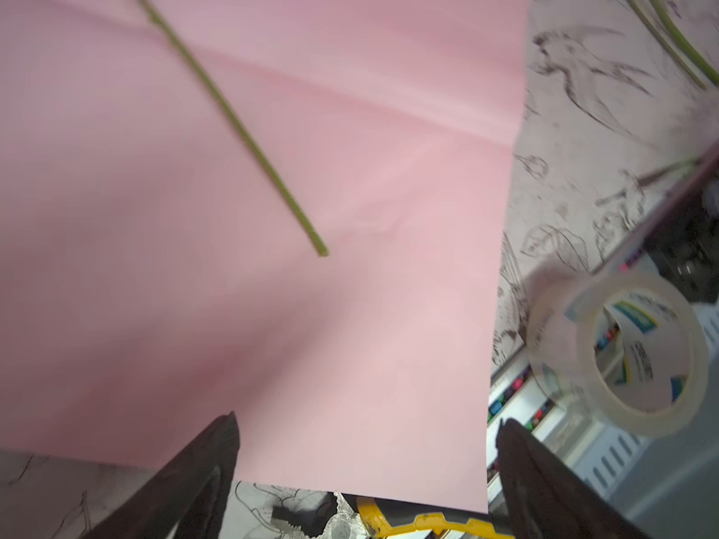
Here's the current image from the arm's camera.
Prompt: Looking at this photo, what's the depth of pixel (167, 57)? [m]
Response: 0.212 meters

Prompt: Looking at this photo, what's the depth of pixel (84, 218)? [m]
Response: 0.194 meters

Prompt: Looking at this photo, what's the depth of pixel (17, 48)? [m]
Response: 0.197 meters

